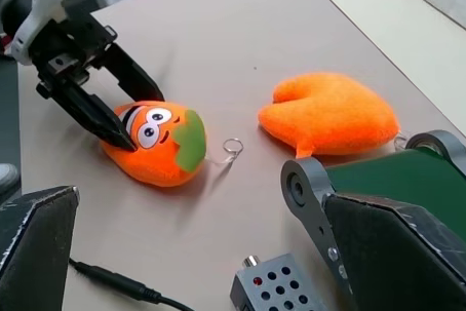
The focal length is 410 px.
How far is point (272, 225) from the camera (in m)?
0.289
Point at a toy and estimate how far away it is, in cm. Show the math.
Pixel: (166, 130)
Opposite edges: (140, 181), (172, 103)
Span in pixels = sqrt((172 - 140)^2 + (181 - 103)^2) = 84 px
Actual span ≈ 6.3 cm
Distance = focal length * actual span / span in pixels = 410 * 6.3 / 84 = 30.8 cm
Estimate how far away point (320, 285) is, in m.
0.258
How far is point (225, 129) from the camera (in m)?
0.353
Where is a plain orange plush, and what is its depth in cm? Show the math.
Pixel: (321, 113)
Opposite edges: (258, 118), (391, 109)
Span in pixels = sqrt((391 - 258)^2 + (118 - 109)^2) = 133 px
Actual span ≈ 10.1 cm
Distance = focal length * actual span / span in pixels = 410 * 10.1 / 133 = 31.1 cm
